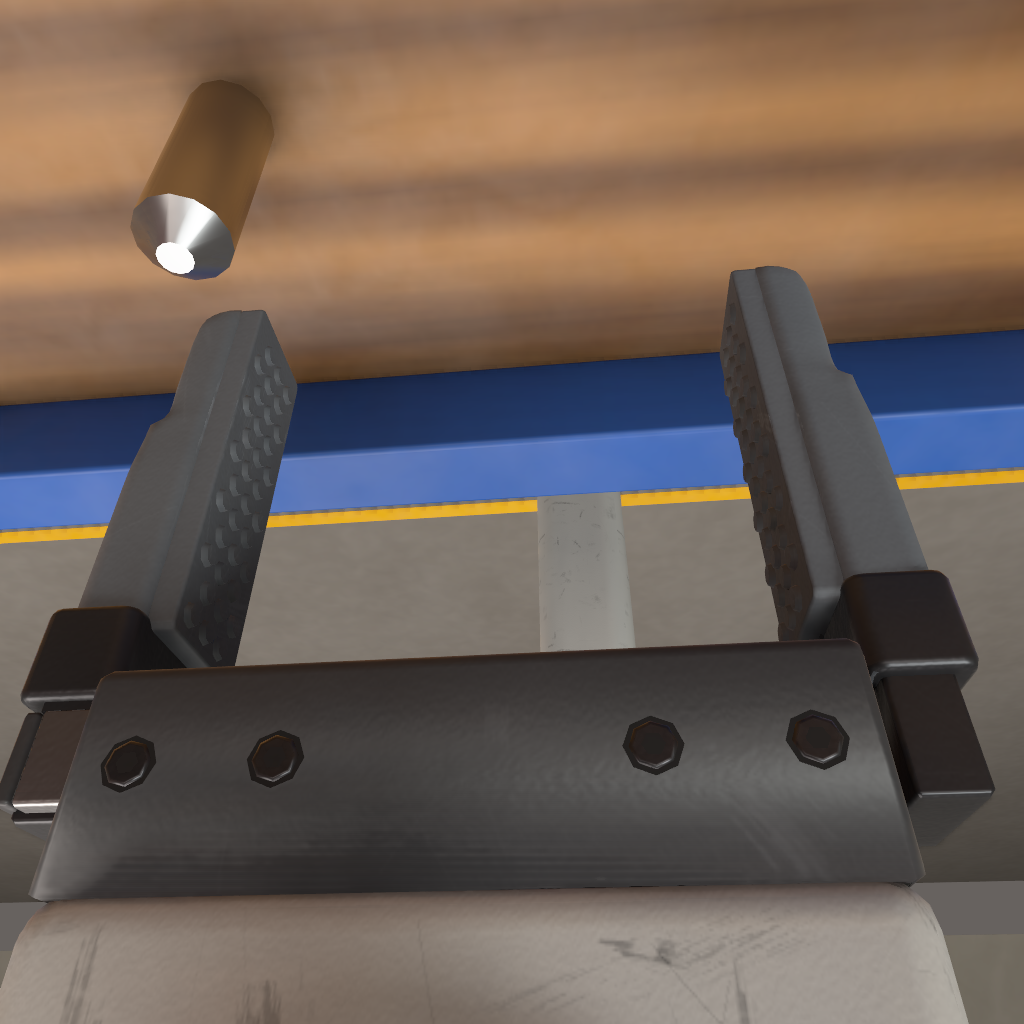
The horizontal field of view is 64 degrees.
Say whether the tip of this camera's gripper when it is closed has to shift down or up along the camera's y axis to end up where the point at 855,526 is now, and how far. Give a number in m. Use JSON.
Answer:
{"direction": "down", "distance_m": 0.030}

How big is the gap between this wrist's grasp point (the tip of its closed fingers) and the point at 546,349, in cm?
14.7

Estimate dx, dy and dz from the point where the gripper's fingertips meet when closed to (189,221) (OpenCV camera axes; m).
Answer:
(-0.066, -0.033, 0.046)

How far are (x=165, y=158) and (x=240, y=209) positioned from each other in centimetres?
1.9

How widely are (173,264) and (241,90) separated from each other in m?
0.056

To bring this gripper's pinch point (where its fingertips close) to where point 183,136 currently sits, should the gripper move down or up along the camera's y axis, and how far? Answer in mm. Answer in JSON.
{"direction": "up", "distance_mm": 58}

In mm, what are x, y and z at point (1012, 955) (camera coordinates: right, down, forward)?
(3391, 3005, 5515)

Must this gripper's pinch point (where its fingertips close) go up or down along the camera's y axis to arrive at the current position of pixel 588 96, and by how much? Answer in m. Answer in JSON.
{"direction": "up", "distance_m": 0.076}

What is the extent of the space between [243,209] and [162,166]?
1.8cm

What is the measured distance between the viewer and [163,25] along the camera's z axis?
0.191 meters

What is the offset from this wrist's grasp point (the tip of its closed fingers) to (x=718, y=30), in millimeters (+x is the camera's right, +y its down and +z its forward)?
(51, -85, 65)

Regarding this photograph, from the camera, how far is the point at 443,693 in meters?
0.071

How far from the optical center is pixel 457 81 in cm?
20.2

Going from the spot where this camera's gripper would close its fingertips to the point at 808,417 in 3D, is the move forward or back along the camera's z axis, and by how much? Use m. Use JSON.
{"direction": "back", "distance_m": 0.029}

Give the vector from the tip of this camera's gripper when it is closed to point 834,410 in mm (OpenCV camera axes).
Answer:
(41, 16, -29)

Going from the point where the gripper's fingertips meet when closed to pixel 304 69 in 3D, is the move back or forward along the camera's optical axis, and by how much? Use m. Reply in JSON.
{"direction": "forward", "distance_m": 0.072}

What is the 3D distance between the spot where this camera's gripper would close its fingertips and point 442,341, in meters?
0.145

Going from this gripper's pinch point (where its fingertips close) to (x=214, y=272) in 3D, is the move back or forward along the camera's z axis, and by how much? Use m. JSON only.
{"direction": "forward", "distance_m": 0.058}

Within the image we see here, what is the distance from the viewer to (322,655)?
2292 mm

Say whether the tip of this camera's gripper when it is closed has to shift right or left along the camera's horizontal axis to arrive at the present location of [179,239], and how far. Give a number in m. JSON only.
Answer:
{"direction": "left", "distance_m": 0.068}
